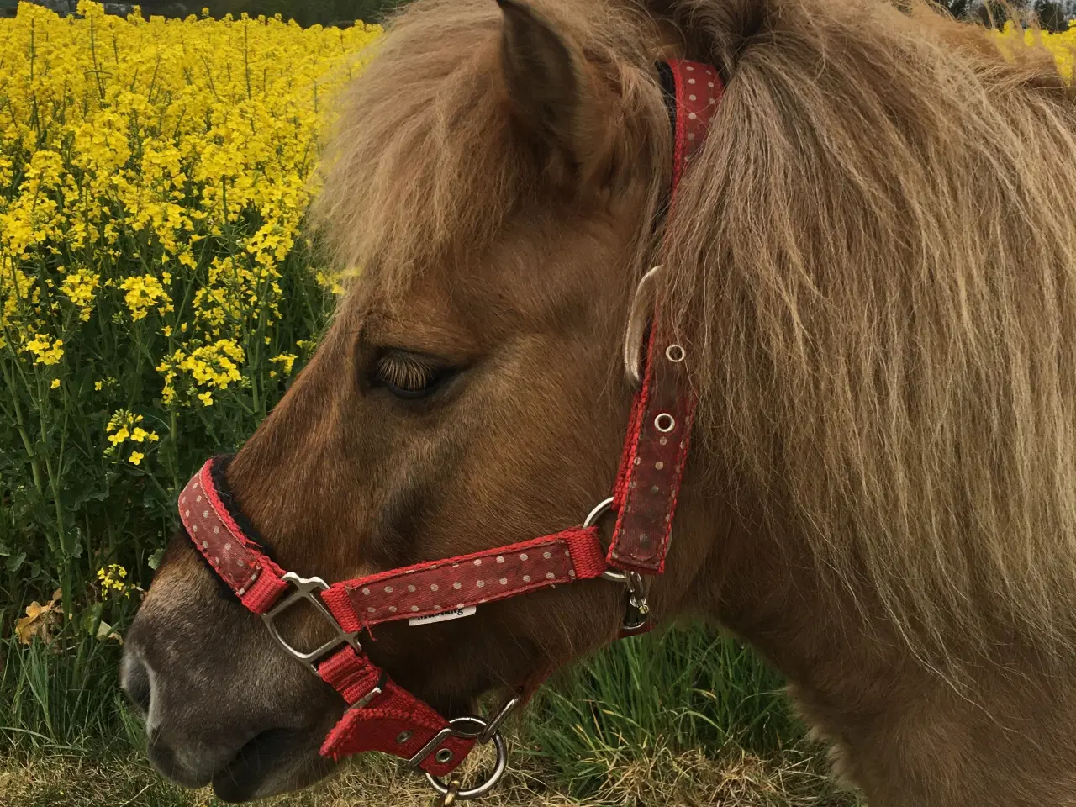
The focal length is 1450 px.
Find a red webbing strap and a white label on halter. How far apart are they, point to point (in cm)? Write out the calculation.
Red webbing strap: pixel (663, 377), depth ≈ 70.7 cm
White label on halter: pixel (441, 617), depth ≈ 76.3 cm
Gap across the image ≈ 16.7 cm
Depth gap = 76.3 - 70.7 = 5.6 cm
Total distance = √(gap across the image² + depth gap²) = √(16.7² + 5.6²) = 17.6 cm
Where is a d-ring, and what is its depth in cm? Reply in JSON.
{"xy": [591, 523], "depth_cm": 73.4}
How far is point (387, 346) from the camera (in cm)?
72.9
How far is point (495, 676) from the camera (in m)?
0.801
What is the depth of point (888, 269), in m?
0.695
